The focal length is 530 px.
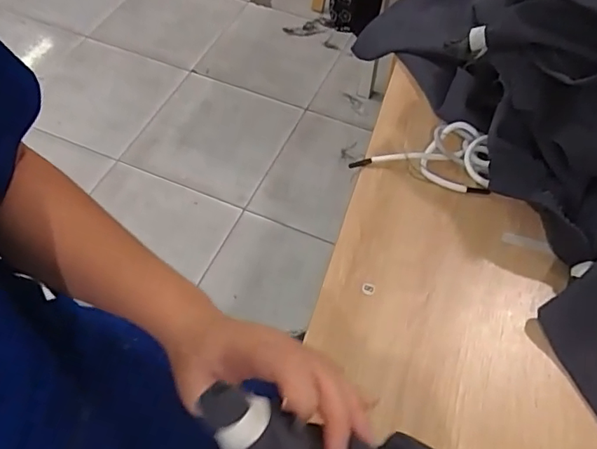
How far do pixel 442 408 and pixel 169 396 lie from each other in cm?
21.3

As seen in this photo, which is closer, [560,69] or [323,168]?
[560,69]

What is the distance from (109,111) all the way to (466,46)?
1328 millimetres

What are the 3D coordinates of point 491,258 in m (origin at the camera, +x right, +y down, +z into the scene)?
(0.173, 0.031, 0.480)

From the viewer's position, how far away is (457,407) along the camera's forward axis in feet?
1.332

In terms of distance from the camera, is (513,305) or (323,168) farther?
(323,168)

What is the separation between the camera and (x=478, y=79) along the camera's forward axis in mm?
534

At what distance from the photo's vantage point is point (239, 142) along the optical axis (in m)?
1.576

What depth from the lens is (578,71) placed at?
41.3 cm

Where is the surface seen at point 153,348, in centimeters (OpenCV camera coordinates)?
(-12.4, 10.6, 45.7)

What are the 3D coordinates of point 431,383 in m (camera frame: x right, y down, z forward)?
(0.104, 0.124, 0.417)

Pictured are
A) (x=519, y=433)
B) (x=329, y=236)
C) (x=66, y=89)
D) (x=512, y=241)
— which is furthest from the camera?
(x=66, y=89)

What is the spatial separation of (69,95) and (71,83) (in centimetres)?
4.6

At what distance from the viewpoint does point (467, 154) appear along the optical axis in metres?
0.528

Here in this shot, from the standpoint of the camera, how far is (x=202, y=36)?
185.2cm

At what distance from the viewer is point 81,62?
1.702 meters

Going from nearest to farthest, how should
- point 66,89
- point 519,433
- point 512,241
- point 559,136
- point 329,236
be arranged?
point 519,433 → point 559,136 → point 512,241 → point 329,236 → point 66,89

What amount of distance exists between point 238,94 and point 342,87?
329mm

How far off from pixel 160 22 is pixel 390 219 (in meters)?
1.652

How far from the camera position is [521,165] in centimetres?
46.3

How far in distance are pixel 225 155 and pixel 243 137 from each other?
79 millimetres

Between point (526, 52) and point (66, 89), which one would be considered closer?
point (526, 52)

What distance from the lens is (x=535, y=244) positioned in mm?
490
